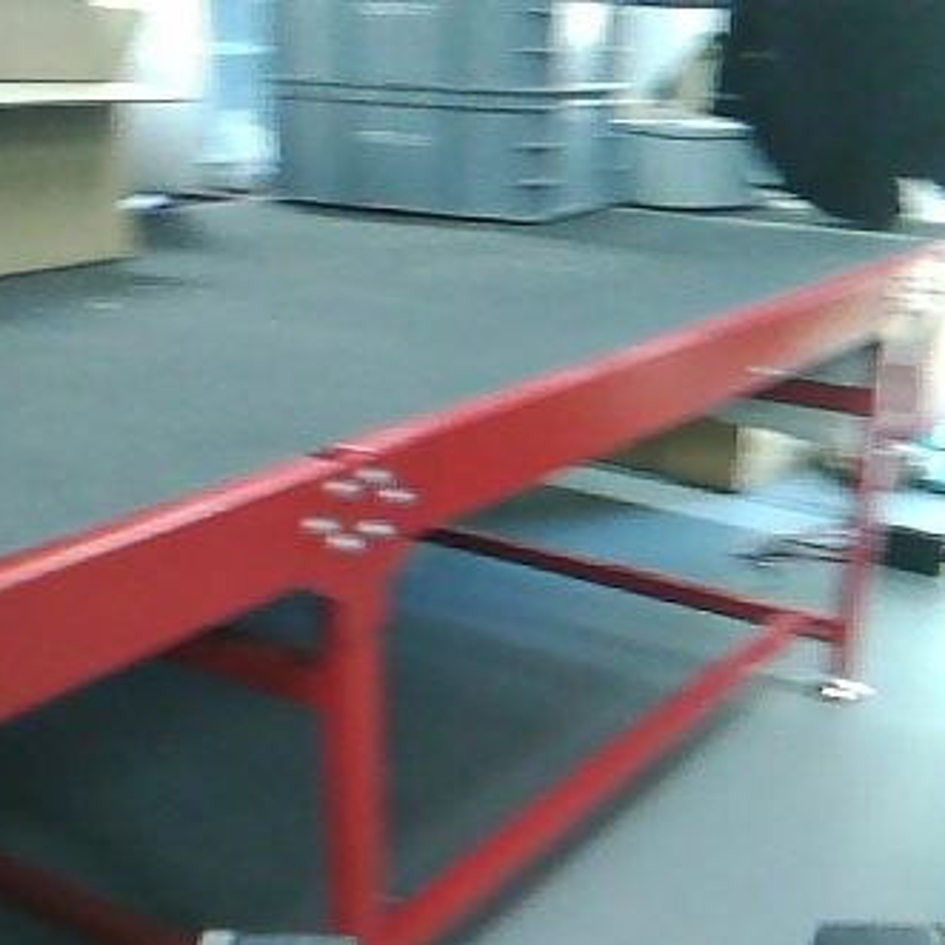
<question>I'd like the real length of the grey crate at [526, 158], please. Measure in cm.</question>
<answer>53.4 cm.</answer>
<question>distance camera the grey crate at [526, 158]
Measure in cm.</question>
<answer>215.2 cm.</answer>
